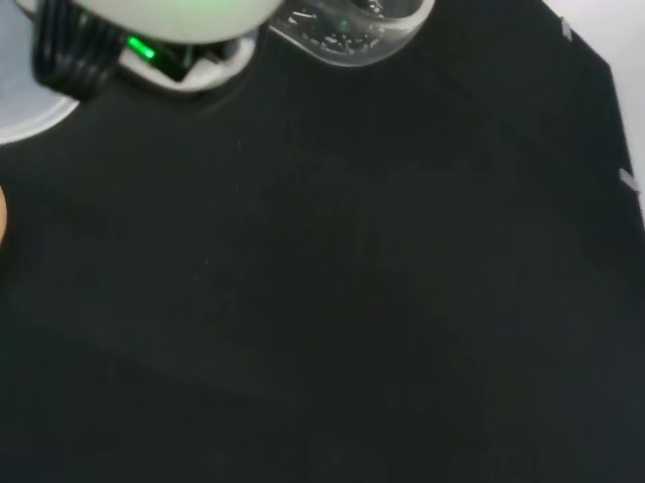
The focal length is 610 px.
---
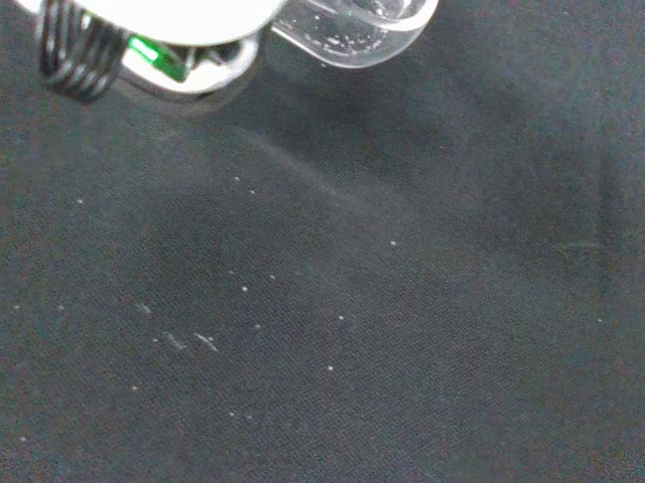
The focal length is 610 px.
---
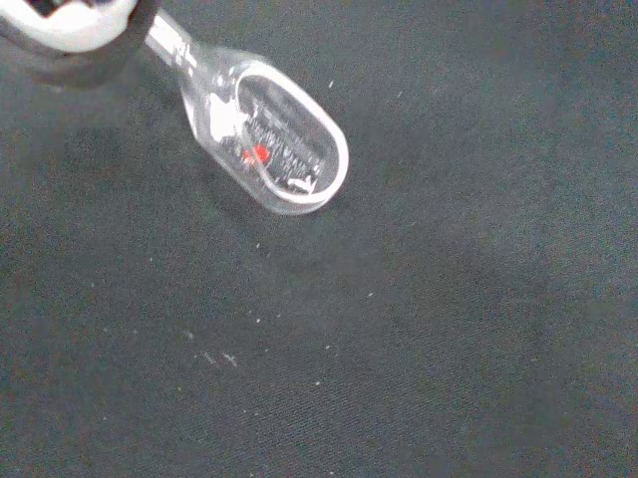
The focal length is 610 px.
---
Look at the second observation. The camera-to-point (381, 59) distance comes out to 0.17 m.
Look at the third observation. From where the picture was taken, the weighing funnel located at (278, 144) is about 0.21 m away.
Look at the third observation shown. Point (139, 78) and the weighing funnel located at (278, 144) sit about 0.06 m from each other.
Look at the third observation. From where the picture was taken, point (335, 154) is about 0.21 m away.
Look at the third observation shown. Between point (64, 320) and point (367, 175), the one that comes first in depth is point (64, 320).
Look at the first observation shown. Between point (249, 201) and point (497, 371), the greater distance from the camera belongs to point (497, 371).
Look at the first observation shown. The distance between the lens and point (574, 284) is 0.64 m.
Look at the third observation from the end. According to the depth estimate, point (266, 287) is 0.40 m from the camera.
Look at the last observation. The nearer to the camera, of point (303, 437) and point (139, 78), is point (303, 437).
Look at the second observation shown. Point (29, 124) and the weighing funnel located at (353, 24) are 0.08 m apart.
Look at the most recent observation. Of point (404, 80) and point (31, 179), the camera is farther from point (404, 80).
